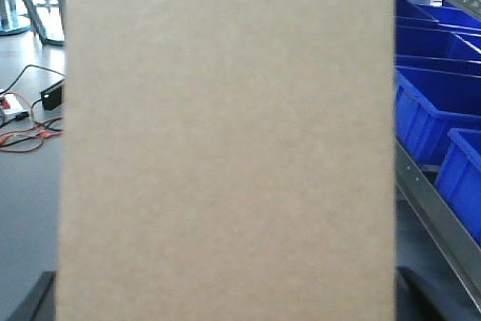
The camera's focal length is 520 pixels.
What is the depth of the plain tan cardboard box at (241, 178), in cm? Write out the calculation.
True size: about 5.0 cm
Edge pixels: (61, 178), (393, 178)
Apparent size = 393 - 61 = 332 px
Distance = focal length * true size / apparent size = 520 * 5.0 / 332 = 7.8 cm
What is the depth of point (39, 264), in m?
1.620
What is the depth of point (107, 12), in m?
0.081
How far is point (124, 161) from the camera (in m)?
0.079
